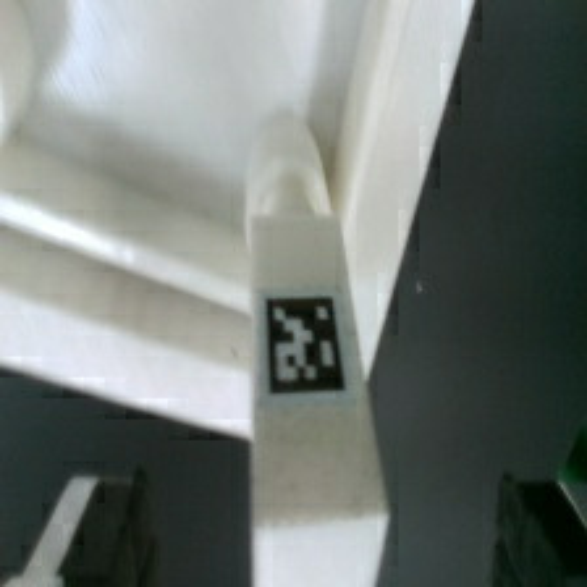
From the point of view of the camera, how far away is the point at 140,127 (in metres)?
0.167

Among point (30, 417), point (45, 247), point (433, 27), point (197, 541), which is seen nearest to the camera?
point (433, 27)

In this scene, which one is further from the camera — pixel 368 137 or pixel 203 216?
pixel 203 216

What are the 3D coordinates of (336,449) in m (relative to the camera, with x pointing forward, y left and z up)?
(0.100, -0.009, -0.022)

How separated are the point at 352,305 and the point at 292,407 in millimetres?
28

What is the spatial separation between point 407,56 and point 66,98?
12.8 centimetres

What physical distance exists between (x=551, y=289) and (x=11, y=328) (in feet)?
0.815

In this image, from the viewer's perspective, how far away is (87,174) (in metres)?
0.168

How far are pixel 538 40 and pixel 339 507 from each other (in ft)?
0.484

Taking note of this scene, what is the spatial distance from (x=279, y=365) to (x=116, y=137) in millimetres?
100

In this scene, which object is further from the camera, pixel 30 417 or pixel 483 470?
pixel 483 470

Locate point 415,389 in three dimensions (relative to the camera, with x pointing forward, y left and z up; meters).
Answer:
(0.226, -0.064, -0.031)

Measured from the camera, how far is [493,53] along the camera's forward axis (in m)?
0.172

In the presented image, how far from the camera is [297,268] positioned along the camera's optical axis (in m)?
0.126

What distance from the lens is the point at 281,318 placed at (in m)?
0.117

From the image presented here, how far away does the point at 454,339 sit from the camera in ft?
0.715

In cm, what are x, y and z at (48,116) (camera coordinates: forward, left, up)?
(16.2, 9.7, 3.8)

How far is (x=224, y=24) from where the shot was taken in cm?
15.7

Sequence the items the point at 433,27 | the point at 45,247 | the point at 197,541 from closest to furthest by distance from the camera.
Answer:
1. the point at 433,27
2. the point at 45,247
3. the point at 197,541

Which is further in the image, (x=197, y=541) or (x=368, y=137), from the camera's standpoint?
(x=197, y=541)

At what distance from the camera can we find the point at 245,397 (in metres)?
0.181

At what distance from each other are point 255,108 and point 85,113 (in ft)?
0.218

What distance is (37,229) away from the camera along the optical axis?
0.149 meters
